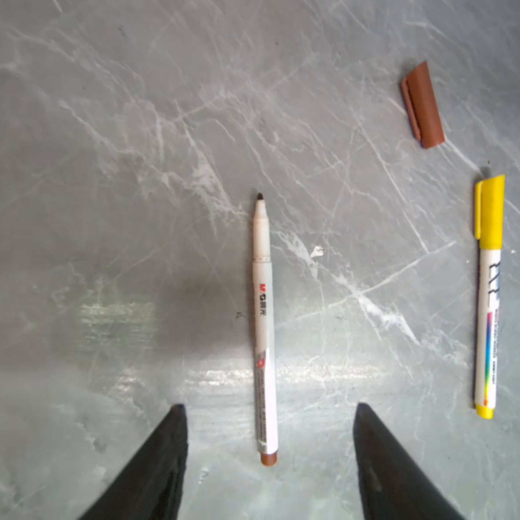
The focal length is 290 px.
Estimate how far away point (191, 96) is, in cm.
14.2
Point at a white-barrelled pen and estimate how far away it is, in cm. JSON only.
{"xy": [263, 273], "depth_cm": 14.6}
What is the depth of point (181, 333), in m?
0.147
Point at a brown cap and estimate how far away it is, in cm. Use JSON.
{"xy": [416, 85], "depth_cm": 15.8}
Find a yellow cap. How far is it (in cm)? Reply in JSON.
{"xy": [488, 188], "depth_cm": 17.4}
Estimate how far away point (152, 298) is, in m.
0.143
